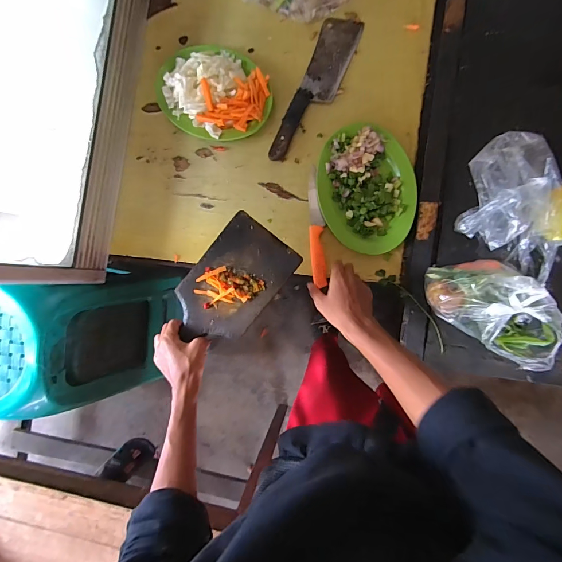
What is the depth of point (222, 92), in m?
0.66
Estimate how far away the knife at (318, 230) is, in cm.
67.0
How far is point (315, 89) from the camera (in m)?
0.65
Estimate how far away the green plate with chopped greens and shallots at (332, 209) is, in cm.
63.4
